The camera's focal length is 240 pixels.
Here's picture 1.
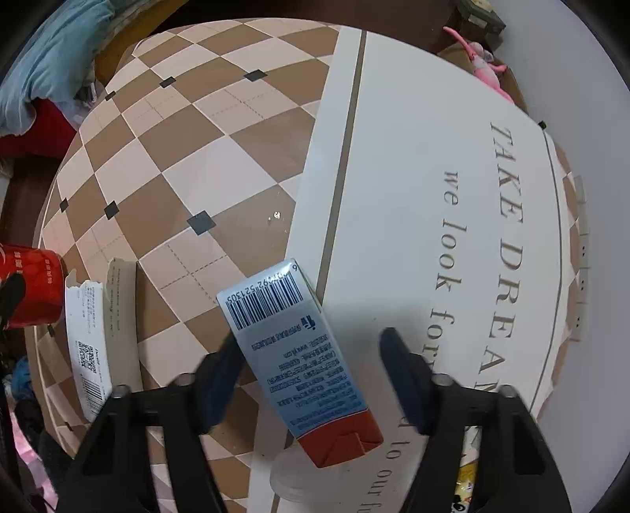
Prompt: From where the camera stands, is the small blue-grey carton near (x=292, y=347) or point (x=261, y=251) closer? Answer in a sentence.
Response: For the small blue-grey carton near (x=292, y=347) versus point (x=261, y=251), closer to the camera is the small blue-grey carton near (x=292, y=347).

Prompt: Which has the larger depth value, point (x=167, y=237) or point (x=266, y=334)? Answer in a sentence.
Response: In terms of distance to the camera, between point (x=167, y=237) and point (x=266, y=334) the larger belongs to point (x=167, y=237).

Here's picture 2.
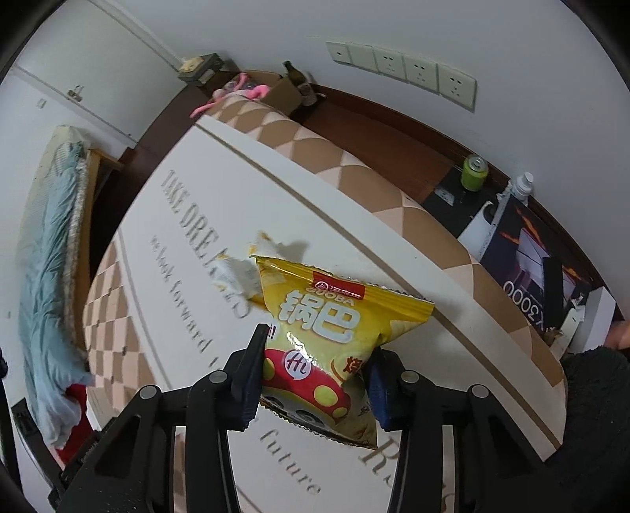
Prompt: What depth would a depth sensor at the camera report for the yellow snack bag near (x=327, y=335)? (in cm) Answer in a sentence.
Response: The photo places the yellow snack bag near (x=327, y=335) at a depth of 9.2 centimeters.

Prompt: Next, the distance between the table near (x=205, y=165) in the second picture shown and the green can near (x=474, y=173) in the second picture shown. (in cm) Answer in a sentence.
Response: The distance separating the table near (x=205, y=165) in the second picture shown and the green can near (x=474, y=173) in the second picture shown is roughly 55.1 centimeters.

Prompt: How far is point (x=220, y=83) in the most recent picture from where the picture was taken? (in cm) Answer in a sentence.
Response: Along the camera's viewing axis, point (x=220, y=83) in the most recent picture is 101.9 centimeters out.

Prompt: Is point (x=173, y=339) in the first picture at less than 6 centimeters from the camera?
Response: no

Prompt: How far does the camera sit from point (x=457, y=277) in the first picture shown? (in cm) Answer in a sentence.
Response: From the lens, point (x=457, y=277) in the first picture shown is about 13.5 centimeters away.

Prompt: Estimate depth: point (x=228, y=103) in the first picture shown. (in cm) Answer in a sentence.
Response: The camera sees point (x=228, y=103) in the first picture shown at a depth of 13.6 centimeters.

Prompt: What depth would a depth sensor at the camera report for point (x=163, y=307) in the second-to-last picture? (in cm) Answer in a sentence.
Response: The camera sees point (x=163, y=307) in the second-to-last picture at a depth of 12.9 centimeters.

